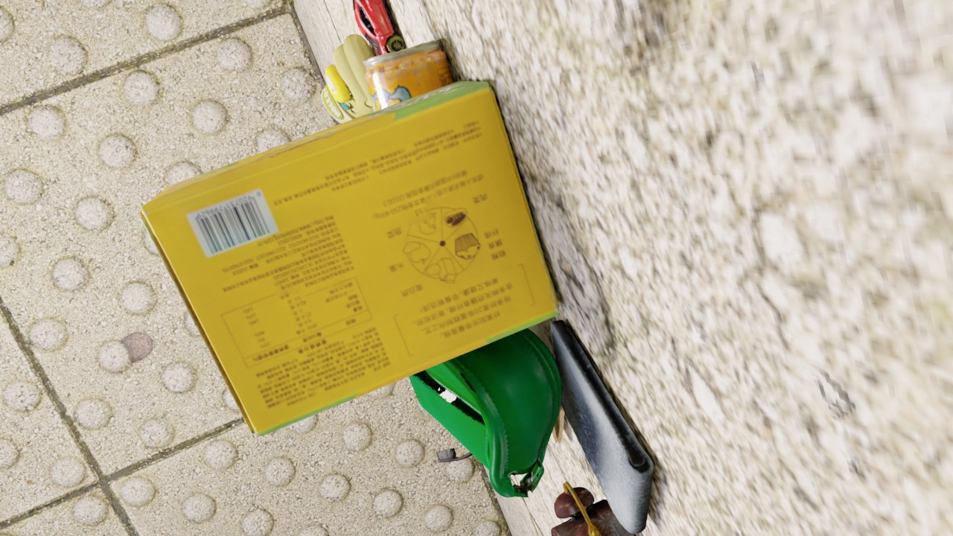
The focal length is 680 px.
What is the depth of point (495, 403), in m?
0.480
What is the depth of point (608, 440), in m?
0.442
